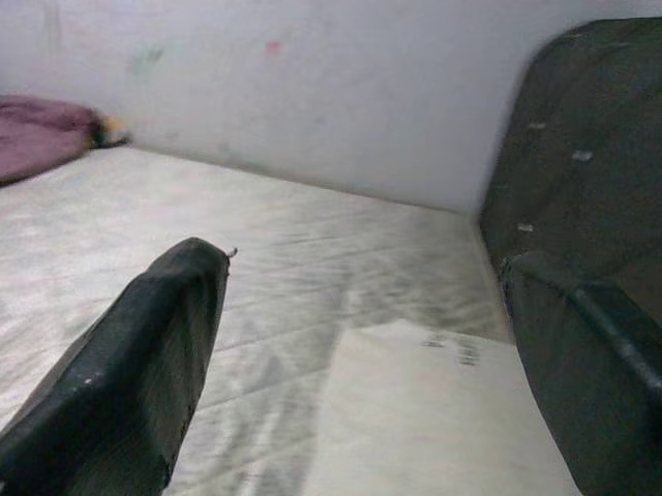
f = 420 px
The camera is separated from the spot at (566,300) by 0.076 metres.
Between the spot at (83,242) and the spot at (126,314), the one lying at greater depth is the spot at (83,242).
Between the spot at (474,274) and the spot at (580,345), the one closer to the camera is the spot at (580,345).
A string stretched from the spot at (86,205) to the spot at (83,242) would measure 0.190 metres.
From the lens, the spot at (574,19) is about 0.997 metres away.
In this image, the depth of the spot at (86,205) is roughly 1.030 metres.
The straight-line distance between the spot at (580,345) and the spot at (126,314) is 0.074 metres.
